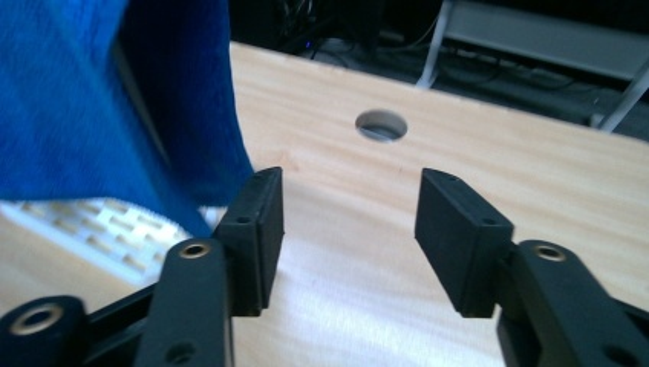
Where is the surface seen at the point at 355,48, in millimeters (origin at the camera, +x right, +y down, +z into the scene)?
(175, -743, 1824)

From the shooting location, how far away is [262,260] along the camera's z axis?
75mm

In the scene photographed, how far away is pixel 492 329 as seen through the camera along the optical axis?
7.46 inches

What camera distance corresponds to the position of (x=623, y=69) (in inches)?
47.29

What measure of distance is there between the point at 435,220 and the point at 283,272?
138mm

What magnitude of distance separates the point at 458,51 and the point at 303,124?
177.6cm

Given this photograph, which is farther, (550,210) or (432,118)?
(432,118)

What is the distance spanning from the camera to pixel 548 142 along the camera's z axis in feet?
1.010

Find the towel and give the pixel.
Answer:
(115, 98)

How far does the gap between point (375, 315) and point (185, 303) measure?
0.523 ft

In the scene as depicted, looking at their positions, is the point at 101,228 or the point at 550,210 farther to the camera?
the point at 550,210

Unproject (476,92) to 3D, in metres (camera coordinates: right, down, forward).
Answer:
(0.713, -0.424, 1.546)

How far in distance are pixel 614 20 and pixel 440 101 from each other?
1.383 m

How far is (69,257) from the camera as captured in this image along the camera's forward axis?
0.700 ft

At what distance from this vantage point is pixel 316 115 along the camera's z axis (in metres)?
0.329

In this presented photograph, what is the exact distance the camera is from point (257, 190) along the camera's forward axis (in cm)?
8.9

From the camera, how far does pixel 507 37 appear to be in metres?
1.295

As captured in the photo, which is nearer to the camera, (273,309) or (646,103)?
(273,309)
